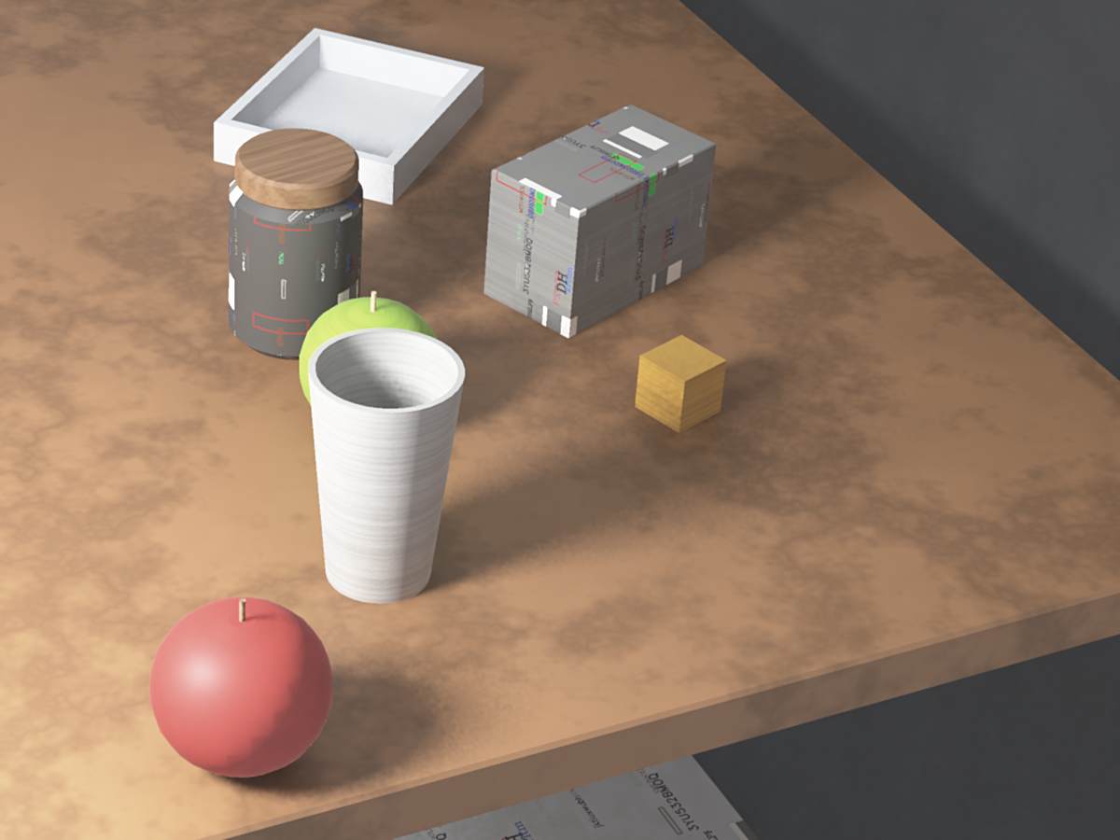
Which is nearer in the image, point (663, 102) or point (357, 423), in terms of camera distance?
point (357, 423)

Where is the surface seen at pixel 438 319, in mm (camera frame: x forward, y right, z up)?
(1492, -64, 52)

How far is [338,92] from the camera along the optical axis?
1.69 m

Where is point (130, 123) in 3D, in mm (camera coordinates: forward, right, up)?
(1646, -247, 171)

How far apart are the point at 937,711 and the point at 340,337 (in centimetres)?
74.2

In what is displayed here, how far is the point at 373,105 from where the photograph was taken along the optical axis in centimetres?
167.9

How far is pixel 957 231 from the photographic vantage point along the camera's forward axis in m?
1.75

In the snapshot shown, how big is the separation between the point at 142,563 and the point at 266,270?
18.7 centimetres

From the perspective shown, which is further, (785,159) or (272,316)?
(785,159)

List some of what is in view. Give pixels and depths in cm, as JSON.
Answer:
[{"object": "tray", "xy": [360, 105], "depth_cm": 167.8}, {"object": "block", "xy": [679, 384], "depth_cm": 140.5}]

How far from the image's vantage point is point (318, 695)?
116.0cm

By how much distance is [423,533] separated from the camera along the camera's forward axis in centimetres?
127.1

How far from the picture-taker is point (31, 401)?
1402 millimetres

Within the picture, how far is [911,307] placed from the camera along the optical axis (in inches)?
60.44

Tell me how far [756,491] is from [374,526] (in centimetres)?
21.5

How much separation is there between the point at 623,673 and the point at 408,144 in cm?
44.6

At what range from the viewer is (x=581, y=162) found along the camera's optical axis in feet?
4.87

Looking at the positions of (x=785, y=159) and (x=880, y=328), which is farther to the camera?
(x=785, y=159)
